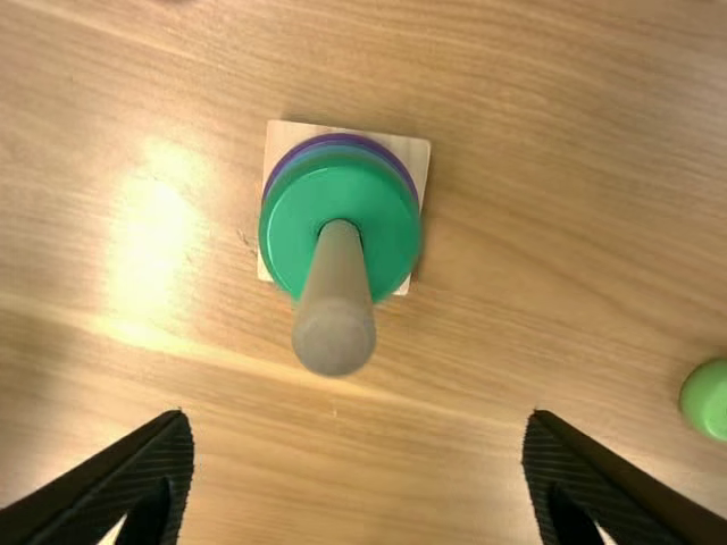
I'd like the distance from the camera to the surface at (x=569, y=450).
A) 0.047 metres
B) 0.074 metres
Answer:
B)
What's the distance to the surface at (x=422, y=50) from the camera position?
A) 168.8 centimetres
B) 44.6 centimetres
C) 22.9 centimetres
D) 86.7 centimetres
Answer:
C)
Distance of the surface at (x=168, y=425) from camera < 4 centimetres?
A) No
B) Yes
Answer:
A)
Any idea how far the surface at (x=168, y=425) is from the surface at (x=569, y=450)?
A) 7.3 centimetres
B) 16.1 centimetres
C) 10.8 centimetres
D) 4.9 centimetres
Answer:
A)
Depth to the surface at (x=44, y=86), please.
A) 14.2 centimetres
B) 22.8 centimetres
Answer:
B)
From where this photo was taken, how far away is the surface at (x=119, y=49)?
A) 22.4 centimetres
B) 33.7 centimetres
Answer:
A)
